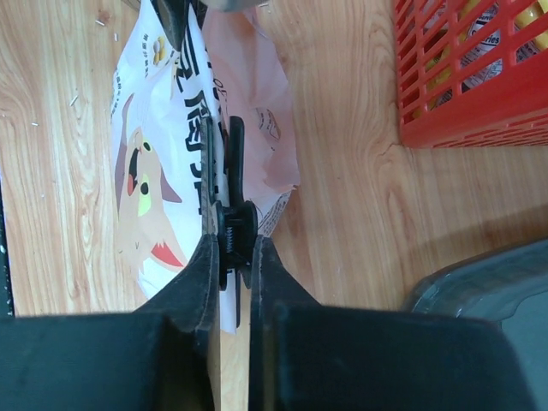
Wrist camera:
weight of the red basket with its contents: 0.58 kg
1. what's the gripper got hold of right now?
a black clip
2. camera to point x=25, y=355 longer than camera to point x=435, y=220? Reply YES or NO.
NO.
3. How far does the camera sit from point x=176, y=298? Tell me briefly.
Along the camera's viewing axis, point x=176, y=298 is 8.4 cm out.
4. What's the range from the camera to point x=382, y=34? Answer in a sentence.
The estimated depth of point x=382, y=34 from the camera is 36.2 cm.
5. I'm trying to tell which is farther from the camera, point x=109, y=142 or the black clip located at x=234, y=205. Answer in a sentence.
Out of point x=109, y=142 and the black clip located at x=234, y=205, the one further from the camera is point x=109, y=142.
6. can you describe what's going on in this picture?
a dark gripper reaches in from the bottom over a light wood surface, at a black clip fastened along a white plastic bag with a cartoon animal on it. a red slotted basket with some things inside sits at the top right, and there's part of a dark grey container at the lower right.
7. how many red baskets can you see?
there's one red basket.
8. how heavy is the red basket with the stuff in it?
it weighs 0.58 kg.
